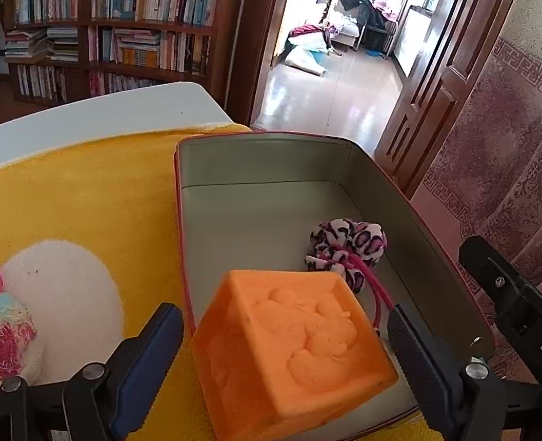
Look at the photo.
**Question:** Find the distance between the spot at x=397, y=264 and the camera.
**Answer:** 0.263 metres.

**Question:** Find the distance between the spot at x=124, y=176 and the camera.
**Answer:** 0.297 metres.

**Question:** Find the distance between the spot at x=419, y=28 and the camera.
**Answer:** 3.183 metres.

